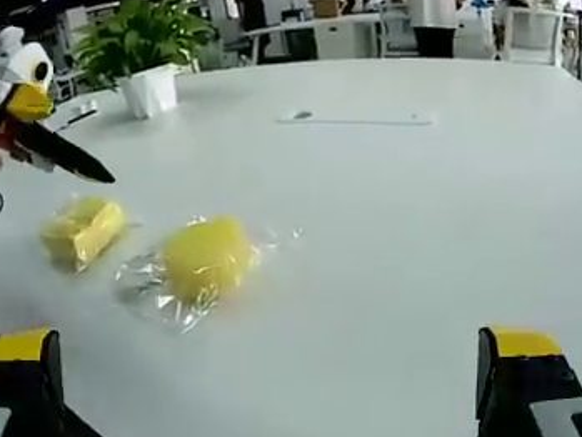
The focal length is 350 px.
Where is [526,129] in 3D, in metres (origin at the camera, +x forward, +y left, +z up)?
(0.472, -0.391, 0.134)

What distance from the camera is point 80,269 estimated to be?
0.348 m

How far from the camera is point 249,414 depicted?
201mm

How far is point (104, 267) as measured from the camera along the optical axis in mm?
348

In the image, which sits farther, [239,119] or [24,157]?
[239,119]

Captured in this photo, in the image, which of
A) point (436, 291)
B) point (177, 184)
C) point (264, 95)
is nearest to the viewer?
point (436, 291)

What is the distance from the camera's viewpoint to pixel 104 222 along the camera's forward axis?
0.369 meters

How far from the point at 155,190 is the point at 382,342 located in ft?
1.276

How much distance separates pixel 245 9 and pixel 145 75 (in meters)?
3.389

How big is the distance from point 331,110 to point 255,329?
0.505 m

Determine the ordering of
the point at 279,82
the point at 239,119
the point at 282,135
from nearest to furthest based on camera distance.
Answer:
the point at 282,135
the point at 239,119
the point at 279,82

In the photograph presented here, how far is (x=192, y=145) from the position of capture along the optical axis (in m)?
0.619

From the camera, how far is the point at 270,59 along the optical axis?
4.062 m

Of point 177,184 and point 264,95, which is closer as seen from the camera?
point 177,184

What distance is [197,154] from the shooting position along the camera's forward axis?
0.583m

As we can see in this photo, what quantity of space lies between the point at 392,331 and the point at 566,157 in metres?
0.381

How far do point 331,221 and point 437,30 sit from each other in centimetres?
251.7

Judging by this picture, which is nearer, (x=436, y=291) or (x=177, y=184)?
(x=436, y=291)

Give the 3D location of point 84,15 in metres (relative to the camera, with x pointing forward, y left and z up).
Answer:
(4.765, 3.735, 3.597)

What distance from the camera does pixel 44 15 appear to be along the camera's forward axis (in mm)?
4342

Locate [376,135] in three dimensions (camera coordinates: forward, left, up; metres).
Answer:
(0.532, -0.135, 0.128)

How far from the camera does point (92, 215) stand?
366 millimetres

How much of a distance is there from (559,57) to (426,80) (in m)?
1.735
